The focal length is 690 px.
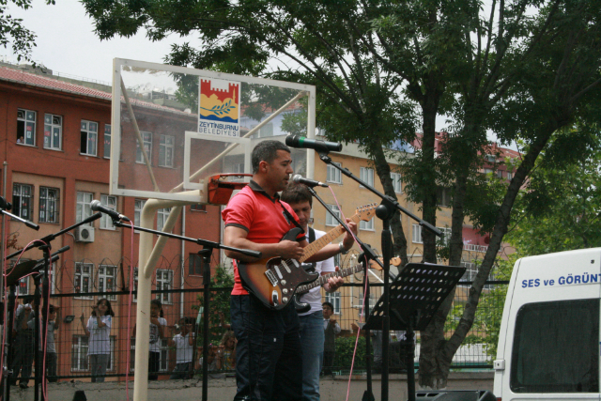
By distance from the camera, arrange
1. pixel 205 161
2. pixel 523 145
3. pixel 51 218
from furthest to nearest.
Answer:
pixel 51 218 > pixel 523 145 > pixel 205 161

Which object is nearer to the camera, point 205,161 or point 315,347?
point 315,347

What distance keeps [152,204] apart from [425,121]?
574 cm

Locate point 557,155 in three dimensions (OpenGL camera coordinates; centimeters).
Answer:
(434, 76, -1166)

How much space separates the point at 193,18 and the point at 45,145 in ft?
72.0

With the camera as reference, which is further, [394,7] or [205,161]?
[394,7]

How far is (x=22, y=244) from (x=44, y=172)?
4.38 meters

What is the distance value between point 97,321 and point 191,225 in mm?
24237

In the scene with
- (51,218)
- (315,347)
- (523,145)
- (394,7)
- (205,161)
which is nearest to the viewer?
(315,347)

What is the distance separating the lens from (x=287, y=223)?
4.80 m

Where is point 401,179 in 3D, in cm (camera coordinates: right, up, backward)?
(166, 34, -1136)

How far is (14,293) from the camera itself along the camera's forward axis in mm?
8141

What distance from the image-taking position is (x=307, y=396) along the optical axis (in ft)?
18.4

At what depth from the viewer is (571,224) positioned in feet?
87.4

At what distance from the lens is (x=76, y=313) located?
1041 centimetres

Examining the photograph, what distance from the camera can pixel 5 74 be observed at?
102 ft

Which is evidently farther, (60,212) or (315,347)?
(60,212)

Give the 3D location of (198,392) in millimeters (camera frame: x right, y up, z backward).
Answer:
(-1404, -2640, -9516)

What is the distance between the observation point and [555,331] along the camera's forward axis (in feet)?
16.8

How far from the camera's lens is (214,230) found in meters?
35.3

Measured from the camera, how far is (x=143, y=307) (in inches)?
315

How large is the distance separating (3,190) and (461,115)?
22.2 m

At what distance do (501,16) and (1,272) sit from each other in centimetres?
809
